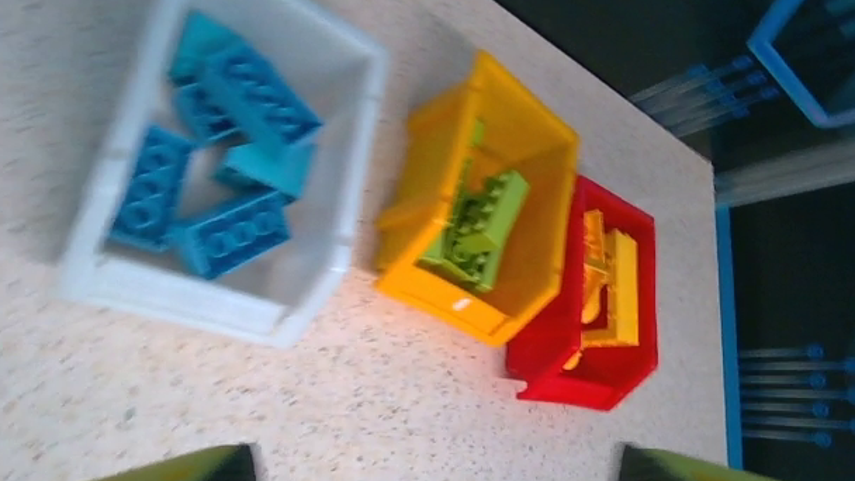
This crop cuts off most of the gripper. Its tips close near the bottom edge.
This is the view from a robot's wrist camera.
### Teleop check — nudging the hand 0.2m forward, would it still be short of the yellow bin seen at (x=445, y=296)? True or false?
True.

### What is the projected distance from the fingertips to the white bin seen at (x=191, y=310) along the approach direction?
In the pointing direction, the distance still to close between the jaws and the white bin seen at (x=191, y=310) is 0.166m.

### What distance lies between the red bin seen at (x=585, y=380) and the tips of the gripper?
Straight-line range from the fingertips to the red bin seen at (x=585, y=380): 0.398m.

### Estimate how far the white bin seen at (x=191, y=310) sits to the left or right of the gripper tips.
The left-right offset of the white bin seen at (x=191, y=310) with respect to the end effector is 0.124m to the left.

